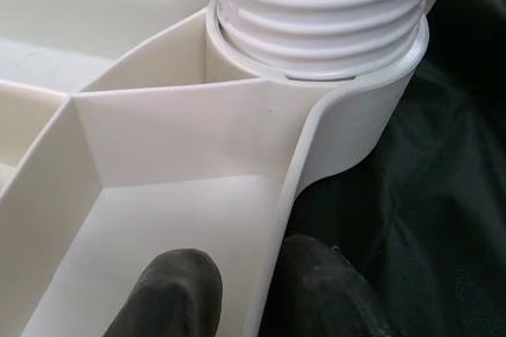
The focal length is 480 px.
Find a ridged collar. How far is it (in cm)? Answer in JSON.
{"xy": [323, 6], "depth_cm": 10.4}
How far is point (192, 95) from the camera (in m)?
0.125
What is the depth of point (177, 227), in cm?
13.9
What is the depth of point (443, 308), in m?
0.110
